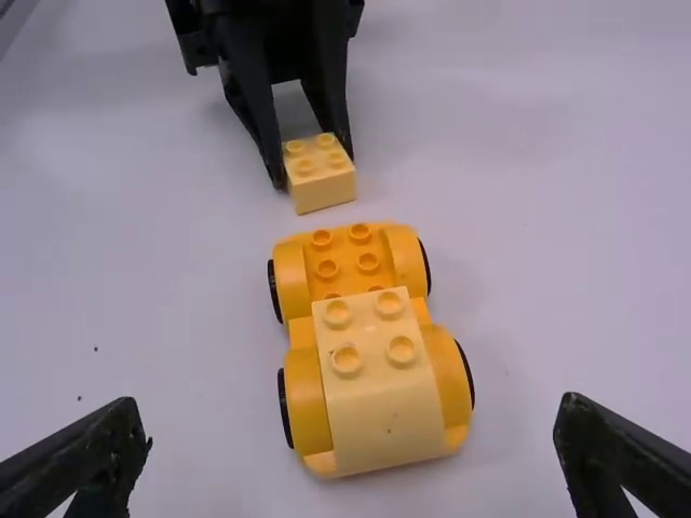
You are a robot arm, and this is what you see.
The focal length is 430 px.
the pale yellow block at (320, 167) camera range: 207 mm
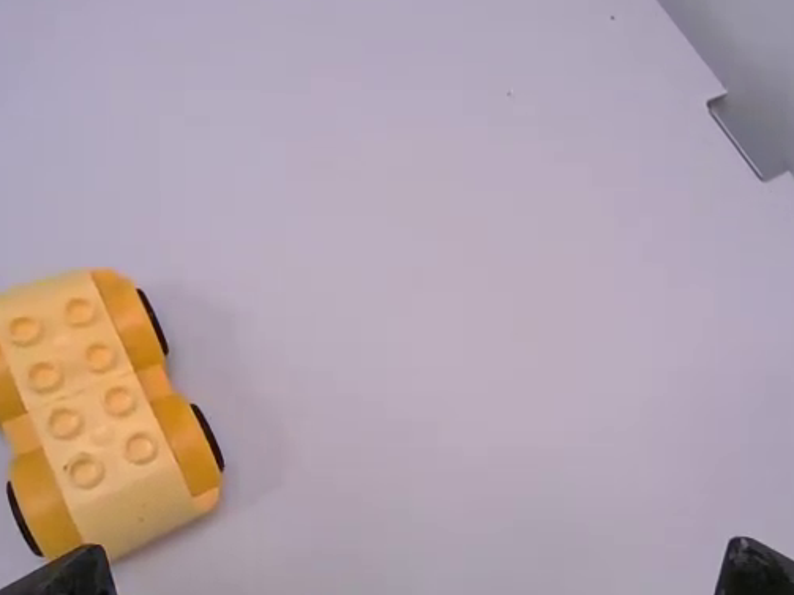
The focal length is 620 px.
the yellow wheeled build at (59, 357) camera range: 183 mm
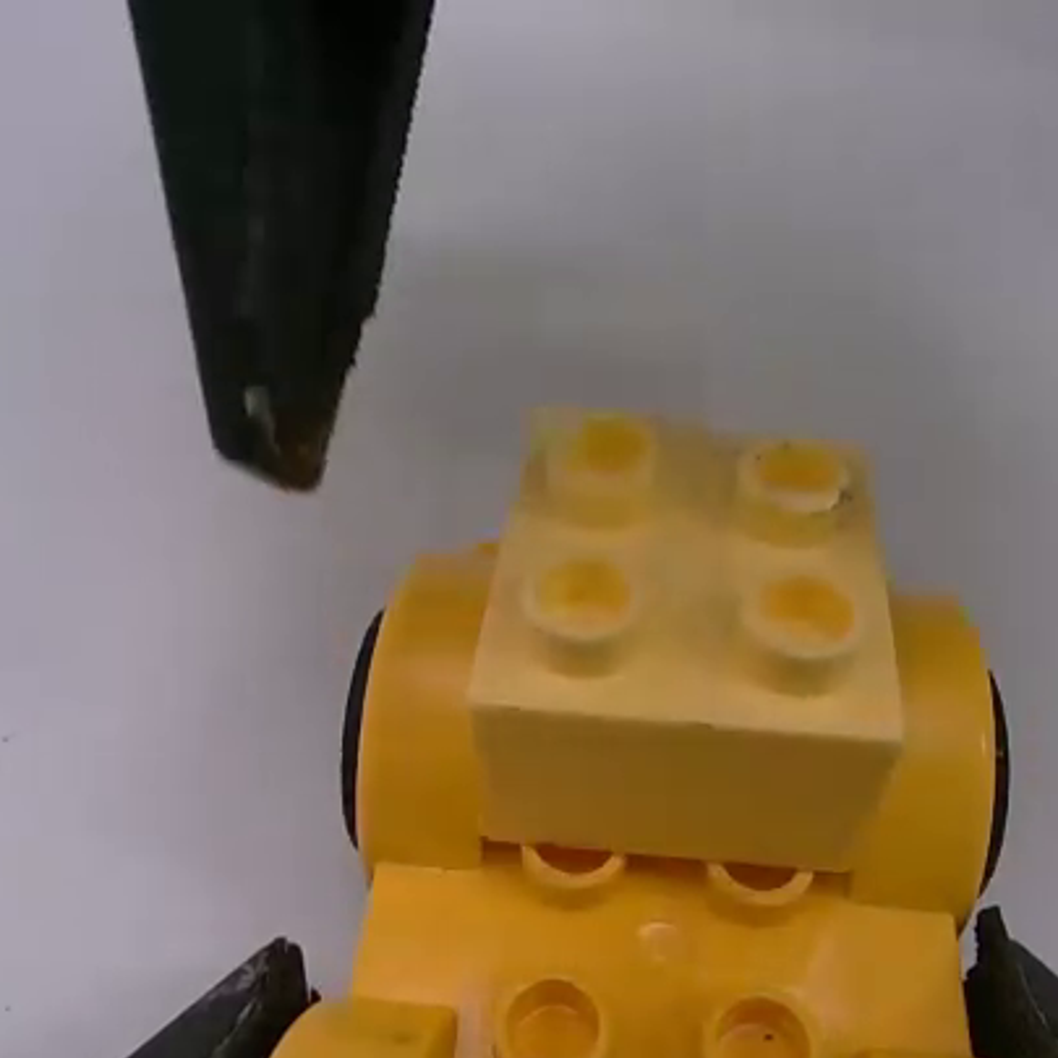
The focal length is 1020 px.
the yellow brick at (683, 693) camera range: 71 mm
